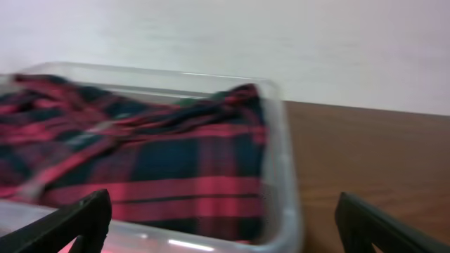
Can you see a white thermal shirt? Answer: no
